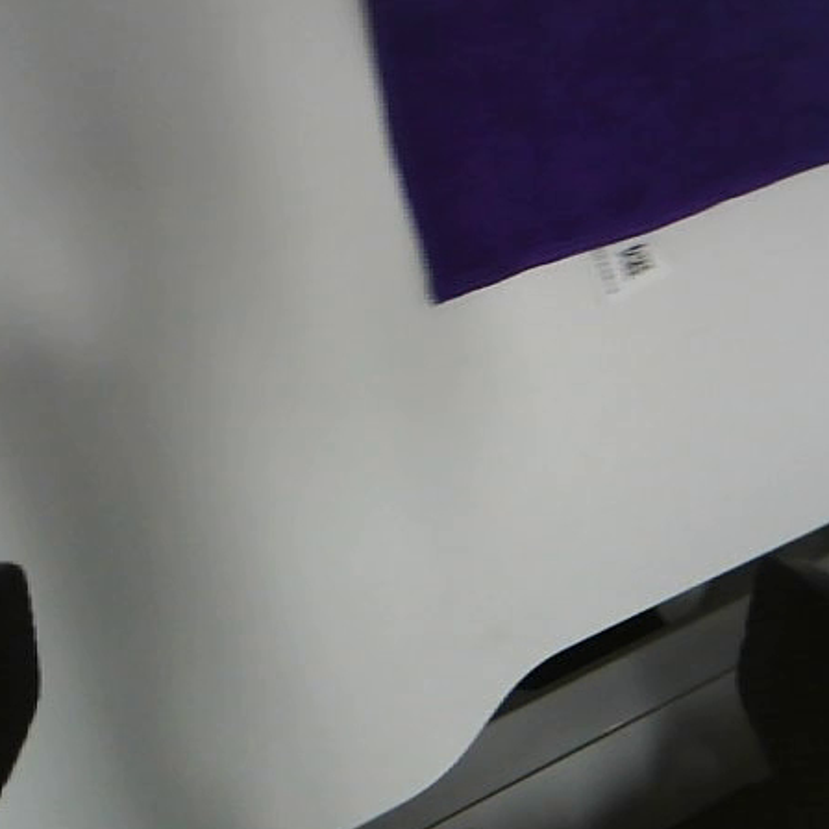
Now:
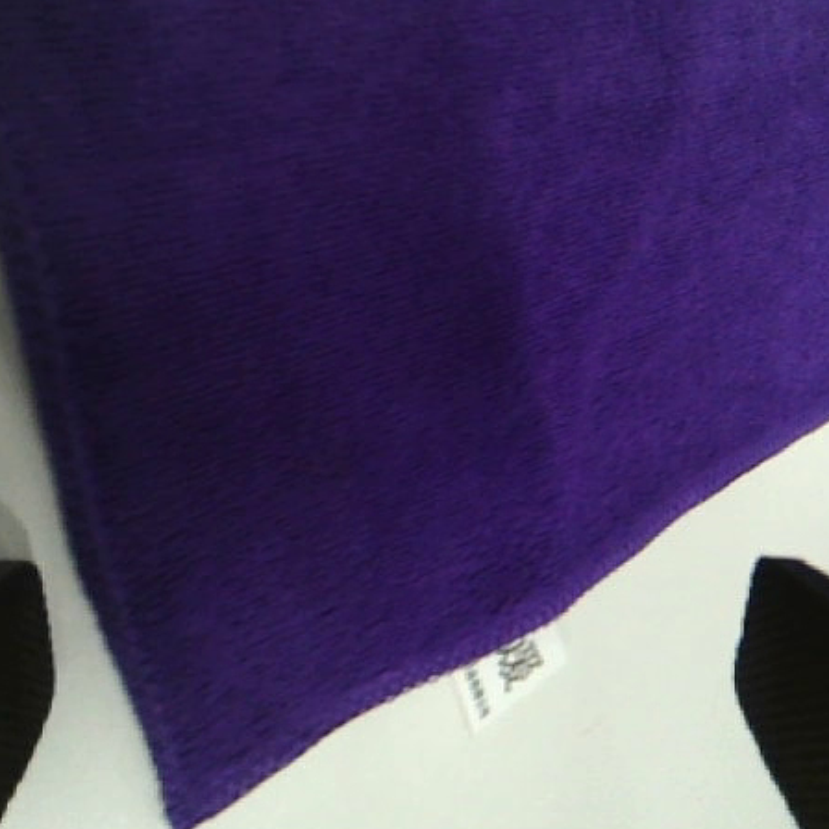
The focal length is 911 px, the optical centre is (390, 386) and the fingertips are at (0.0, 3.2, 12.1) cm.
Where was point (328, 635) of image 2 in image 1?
[518, 214]
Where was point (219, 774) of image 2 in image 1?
[456, 277]
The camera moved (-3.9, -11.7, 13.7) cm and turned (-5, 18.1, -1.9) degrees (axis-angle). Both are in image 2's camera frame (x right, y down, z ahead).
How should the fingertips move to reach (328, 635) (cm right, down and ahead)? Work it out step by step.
In image 1: (518, 214)
Lens distortion: small
Without the rotation = (518, 214) rotated by (5, -18.1, 1.9) degrees = (234, 128)
Disparity in y = 128 - 635 = -507 px
Pixels from centre = 128 - 386 = -258 px
Depth = (focal length * move down - pixels from centre * move ahead) / disparity = (911 * (-11.7) - (-258) * 13.7) / (-507) = (-10658.7 - (-3534.6)) / (-507) = -7124.1 / (-507) = 14.1 cm
Right of the camera = (x - centre x) * depth / focal length = (328 - 390) * 14.1 / 911 = -1.0 cm
Down from the camera = (y - centre y) * depth / focal length = (635 - 386) * 14.1 / 911 = 3.9 cm
From the fingertips = (right, down, depth) - fingertips = (-1.0, 3.9, 14.1) - (0.0, 3.2, 12.1) = (-1.0, 0.7, 2.0) cm
Between the fingers? no
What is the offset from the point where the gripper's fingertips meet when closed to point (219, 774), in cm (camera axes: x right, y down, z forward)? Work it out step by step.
In image 1: (456, 277)
Lens distortion: small
Without the rotation = (456, 277) rotated by (5, -18.1, 1.9) degrees = (167, 188)
Disparity in y = 188 - 774 = -586 px
Pixels from centre = 188 - 386 = -198 px
Depth = (focal length * move down - pixels from centre * move ahead) / disparity = (911 * (-11.7) - (-198) * 13.7) / (-586) = (-10658.7 - (-2712.6)) / (-586) = -7946.1 / (-586) = 13.6 cm
Right of the camera = (x - centre x) * depth / focal length = (219 - 390) * 13.6 / 911 = -2.6 cm
Down from the camera = (y - centre y) * depth / focal length = (774 - 386) * 13.6 / 911 = 5.8 cm
From the fingertips = (right, down, depth) - fingertips = (-2.6, 5.8, 13.6) - (0.0, 3.2, 12.1) = (-2.6, 2.6, 1.5) cm
Between the fingers? no
